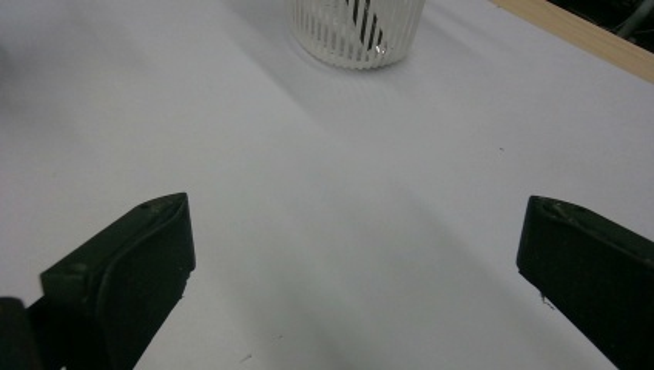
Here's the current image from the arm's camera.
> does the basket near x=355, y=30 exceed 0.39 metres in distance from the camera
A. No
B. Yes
A
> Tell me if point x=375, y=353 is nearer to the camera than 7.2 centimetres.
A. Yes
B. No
B
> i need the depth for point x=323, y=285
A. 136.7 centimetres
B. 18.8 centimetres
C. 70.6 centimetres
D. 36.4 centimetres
B
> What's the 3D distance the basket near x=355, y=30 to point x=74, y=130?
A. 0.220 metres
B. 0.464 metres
A
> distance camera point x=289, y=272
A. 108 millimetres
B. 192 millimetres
B
